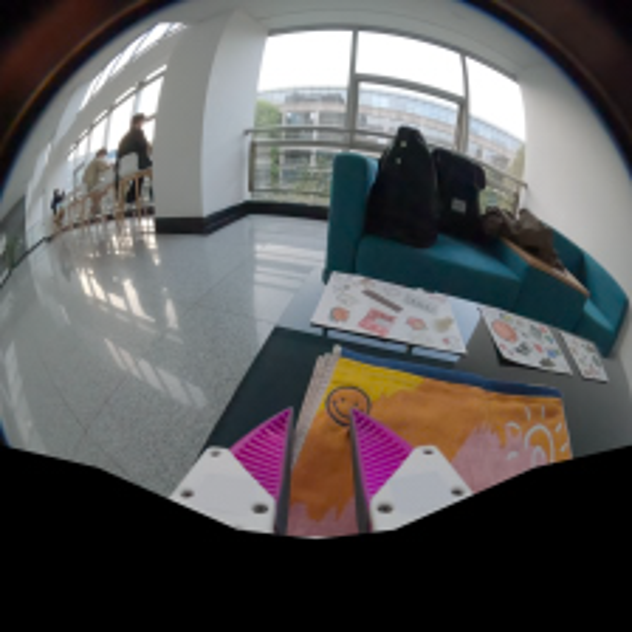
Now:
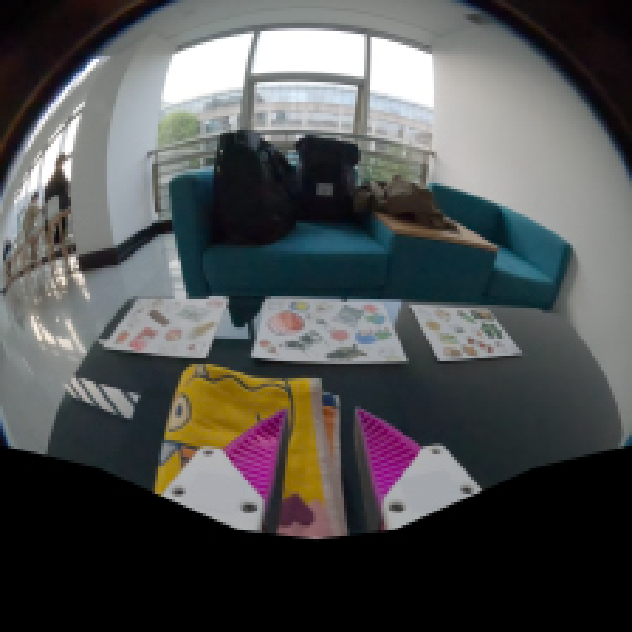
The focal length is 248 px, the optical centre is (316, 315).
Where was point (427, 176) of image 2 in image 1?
[518, 205]
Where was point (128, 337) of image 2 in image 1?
[351, 315]
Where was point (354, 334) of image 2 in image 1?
[544, 348]
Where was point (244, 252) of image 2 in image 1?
[405, 250]
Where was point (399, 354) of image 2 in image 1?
[568, 369]
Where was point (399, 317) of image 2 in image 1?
[556, 340]
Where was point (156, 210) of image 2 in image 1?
[249, 189]
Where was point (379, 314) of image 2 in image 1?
[549, 335]
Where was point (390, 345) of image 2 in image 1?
[562, 361]
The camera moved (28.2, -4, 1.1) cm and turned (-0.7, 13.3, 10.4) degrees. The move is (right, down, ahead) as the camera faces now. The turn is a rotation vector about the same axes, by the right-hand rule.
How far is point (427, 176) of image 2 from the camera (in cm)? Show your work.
In image 1: (518, 205)
Lens distortion: too large to triangulate
Estimated depth ≈ 222.8 cm
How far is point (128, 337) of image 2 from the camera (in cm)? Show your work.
In image 1: (351, 315)
Lens distortion: too large to triangulate
Estimated depth ≈ 32.0 cm
